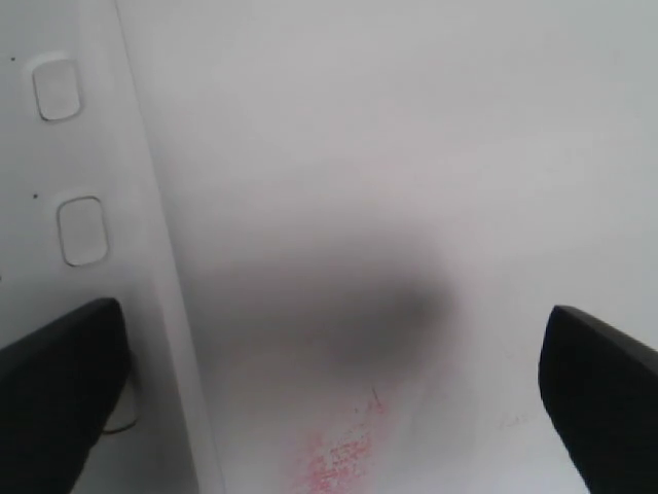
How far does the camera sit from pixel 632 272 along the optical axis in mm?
149

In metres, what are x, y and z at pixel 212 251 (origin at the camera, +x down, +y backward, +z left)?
(0.008, -0.147, 0.034)

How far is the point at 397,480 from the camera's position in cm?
13.7

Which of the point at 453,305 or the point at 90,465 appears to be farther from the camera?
the point at 453,305

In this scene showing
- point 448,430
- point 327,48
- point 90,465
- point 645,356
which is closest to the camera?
point 645,356

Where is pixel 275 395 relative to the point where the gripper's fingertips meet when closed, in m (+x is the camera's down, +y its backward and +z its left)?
(0.013, -0.020, 0.016)

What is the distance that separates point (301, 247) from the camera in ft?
0.487

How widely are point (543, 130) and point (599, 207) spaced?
0.093 ft

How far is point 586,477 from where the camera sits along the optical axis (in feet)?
0.341

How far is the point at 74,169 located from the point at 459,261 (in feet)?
0.348

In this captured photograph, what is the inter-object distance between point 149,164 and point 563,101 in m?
0.127

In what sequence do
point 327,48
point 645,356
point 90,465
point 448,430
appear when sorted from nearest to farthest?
point 645,356
point 90,465
point 448,430
point 327,48

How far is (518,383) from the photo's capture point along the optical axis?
0.142m

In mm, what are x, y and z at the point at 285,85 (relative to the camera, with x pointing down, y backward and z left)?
(-43, -158, 13)

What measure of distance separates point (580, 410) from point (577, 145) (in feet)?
0.274

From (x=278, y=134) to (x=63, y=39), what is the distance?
0.061 m

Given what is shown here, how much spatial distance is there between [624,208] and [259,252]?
10.9 cm

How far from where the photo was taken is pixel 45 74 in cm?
12.7

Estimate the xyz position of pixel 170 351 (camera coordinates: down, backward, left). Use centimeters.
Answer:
(3.0, -12.3, 3.8)

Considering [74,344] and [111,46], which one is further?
[111,46]

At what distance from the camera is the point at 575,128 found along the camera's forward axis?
0.515 ft

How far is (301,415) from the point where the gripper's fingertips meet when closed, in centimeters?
2.8

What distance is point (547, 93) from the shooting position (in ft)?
0.522

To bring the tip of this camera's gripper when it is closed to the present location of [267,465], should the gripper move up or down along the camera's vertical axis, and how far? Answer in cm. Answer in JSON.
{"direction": "down", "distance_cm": 3.1}

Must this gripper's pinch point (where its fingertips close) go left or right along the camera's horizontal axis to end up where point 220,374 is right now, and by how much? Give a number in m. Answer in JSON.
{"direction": "left", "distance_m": 0.031}

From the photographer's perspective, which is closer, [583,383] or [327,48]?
[583,383]

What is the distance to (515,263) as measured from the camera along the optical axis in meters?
0.149
